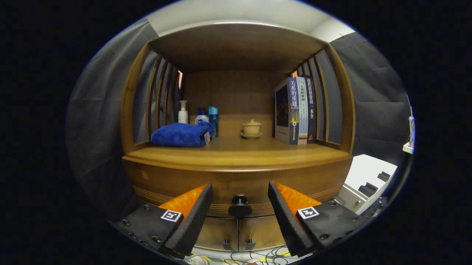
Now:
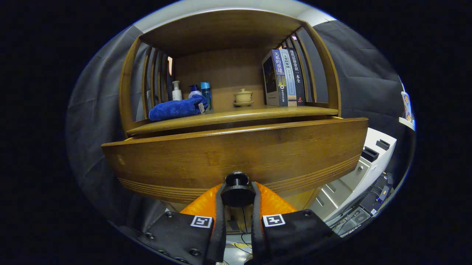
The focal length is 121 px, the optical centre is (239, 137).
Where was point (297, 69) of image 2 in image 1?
[312, 102]
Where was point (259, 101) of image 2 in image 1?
[267, 133]
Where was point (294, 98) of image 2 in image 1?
[305, 136]
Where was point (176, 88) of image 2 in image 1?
[183, 109]
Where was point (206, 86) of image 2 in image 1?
[214, 111]
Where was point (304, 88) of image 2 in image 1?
[316, 123]
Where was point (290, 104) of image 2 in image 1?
[299, 143]
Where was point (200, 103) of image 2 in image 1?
[206, 133]
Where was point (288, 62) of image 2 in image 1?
[303, 94]
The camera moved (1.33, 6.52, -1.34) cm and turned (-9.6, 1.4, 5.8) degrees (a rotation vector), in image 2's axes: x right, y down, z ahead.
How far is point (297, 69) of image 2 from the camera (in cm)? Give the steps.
Match in image 1: (312, 102)
Lens distortion: too large to triangulate
Depth by eye ≈ 33.1 cm
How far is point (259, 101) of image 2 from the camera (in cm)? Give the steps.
Match in image 1: (267, 133)
Lens distortion: too large to triangulate
Depth by eye ≈ 57.5 cm
